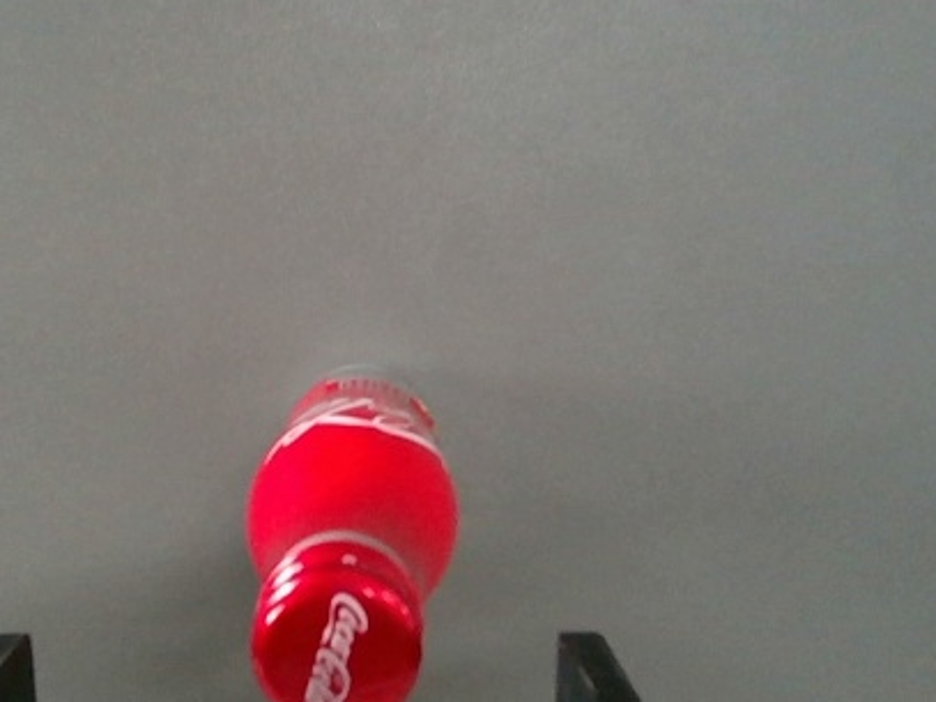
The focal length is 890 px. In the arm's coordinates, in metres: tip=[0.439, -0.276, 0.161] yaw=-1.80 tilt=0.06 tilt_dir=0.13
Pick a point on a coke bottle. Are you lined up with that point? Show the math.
Coke bottle: at (350, 530)
Spot straight below the gripper: (285, 648)
Offset right in the picture ≈ 0.011 m
Offset up in the picture ≈ 0.023 m
Picture right, in the arm's axes = (cos(yaw), sin(yaw)) = (cos(-1.80), sin(-1.80)) = (-0.227, -0.974)
Picture up, in the arm's axes = (-sin(yaw), cos(yaw)) = (0.974, -0.227)
Move = offset right × picture right + offset up × picture up = 0.011 × (-0.227, -0.974) + 0.023 × (0.974, -0.227) = (0.020, -0.016) m
Goal = tip + move = (0.439, -0.276) + (0.020, -0.016) = (0.459, -0.292) m
Distance to move = √(0.020² + (-0.016)²) = 0.026 m
Lined up (within 0.02 m)? 0.026 ≥ 0.02, so no
